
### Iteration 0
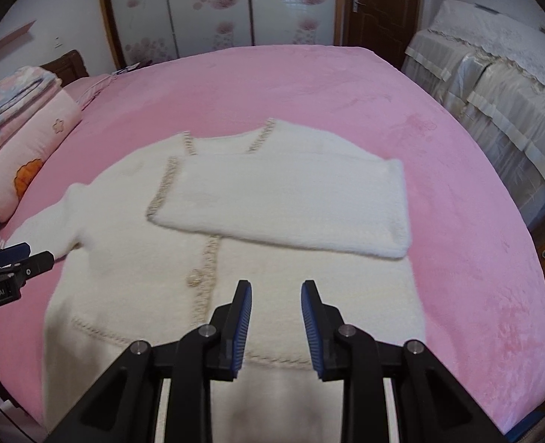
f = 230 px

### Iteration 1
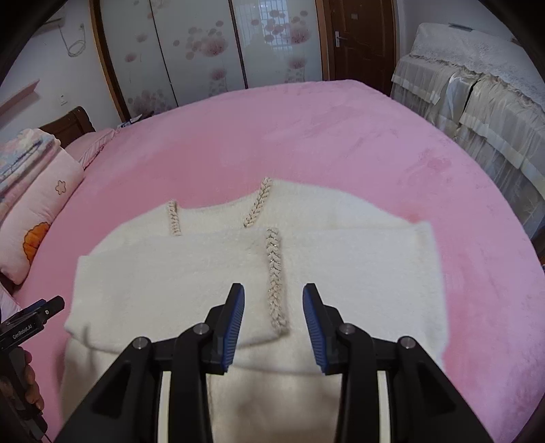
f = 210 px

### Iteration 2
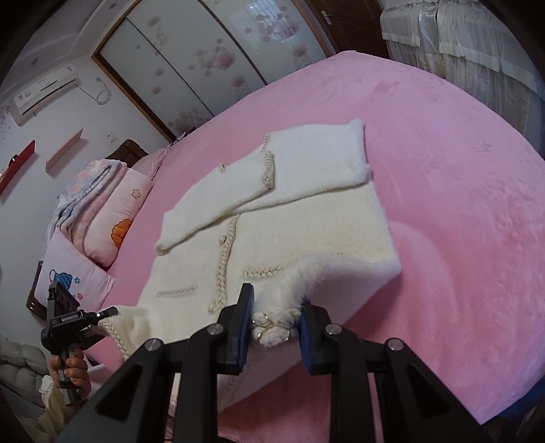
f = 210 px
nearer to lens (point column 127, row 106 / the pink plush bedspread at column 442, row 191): The pink plush bedspread at column 442, row 191
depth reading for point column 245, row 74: 64 inches
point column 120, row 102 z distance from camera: 61 inches
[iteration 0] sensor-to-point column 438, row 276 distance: 9 inches
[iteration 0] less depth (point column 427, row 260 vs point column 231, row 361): Point column 231, row 361
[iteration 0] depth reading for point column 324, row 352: 3 inches
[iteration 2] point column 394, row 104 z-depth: 14 inches
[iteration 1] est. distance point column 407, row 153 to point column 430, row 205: 7 inches
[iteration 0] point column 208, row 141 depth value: 17 inches
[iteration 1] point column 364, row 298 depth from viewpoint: 8 inches
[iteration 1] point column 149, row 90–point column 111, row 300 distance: 85 inches
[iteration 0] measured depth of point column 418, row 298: 9 inches
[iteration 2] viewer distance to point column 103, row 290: 25 inches
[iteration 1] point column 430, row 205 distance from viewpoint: 11 inches
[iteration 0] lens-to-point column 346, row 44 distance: 70 inches
